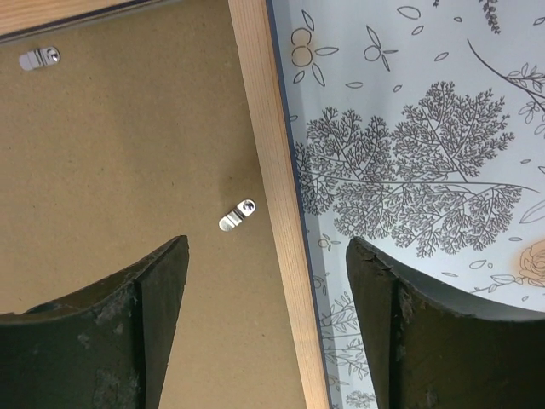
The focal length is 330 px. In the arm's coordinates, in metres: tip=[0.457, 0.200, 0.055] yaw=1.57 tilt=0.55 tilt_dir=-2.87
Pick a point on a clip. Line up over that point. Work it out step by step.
Clip: pixel (237, 216)
Going straight down, the gripper lands at: (273, 225)
Gap right in the image: about -0.021 m
Gap up in the image: about 0.000 m
Image right, in the arm's axes = (cos(yaw), sin(yaw)) = (cos(1.57), sin(1.57)) = (0.001, 1.000)
Image up, in the arm's axes = (-sin(yaw), cos(yaw)) = (-1.000, 0.001)
Move = gap right * image right + gap up * image up = -0.021 * (0.001, 1.000) + 0.000 * (-1.000, 0.001) = (0.000, -0.021) m
Goal = tip + move = (0.457, 0.200) + (0.000, -0.021) = (0.457, 0.179) m
Length of the move = sqrt(0.000^2 + (-0.021)^2) = 0.021 m
Lined up before the move (within 0.02 m)? 0.021 >= 0.02, so no
